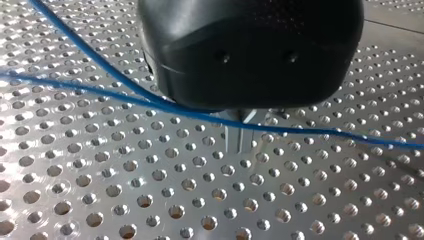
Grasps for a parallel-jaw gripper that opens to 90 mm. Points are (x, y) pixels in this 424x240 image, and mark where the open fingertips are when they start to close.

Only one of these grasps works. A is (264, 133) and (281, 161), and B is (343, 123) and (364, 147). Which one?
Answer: A

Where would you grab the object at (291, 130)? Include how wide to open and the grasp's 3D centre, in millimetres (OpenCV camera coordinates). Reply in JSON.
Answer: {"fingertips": [[287, 125], [309, 150]], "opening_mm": 26, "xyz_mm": [60, 6, 222]}

